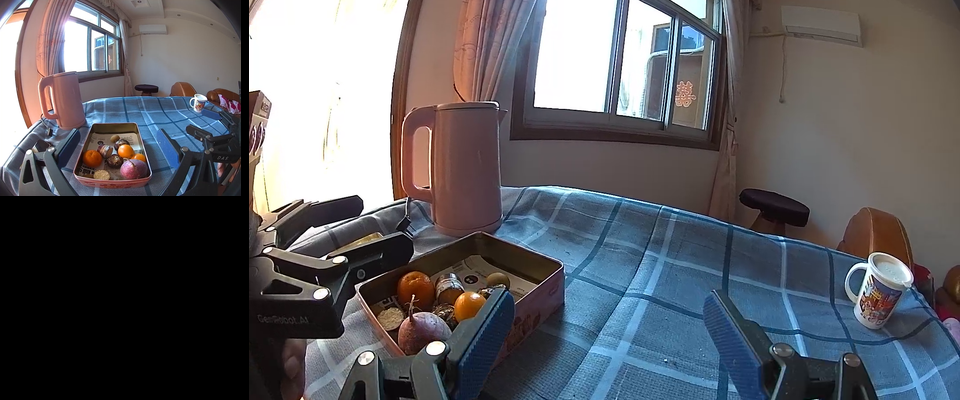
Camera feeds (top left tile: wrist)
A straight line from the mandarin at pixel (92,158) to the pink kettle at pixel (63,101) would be 23.7 cm long.
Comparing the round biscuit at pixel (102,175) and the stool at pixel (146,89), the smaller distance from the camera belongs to the round biscuit.
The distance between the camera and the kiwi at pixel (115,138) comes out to 26.3 cm.
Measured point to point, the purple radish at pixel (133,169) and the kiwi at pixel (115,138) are 14.2 cm apart.
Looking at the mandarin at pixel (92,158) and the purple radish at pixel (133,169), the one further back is the mandarin.
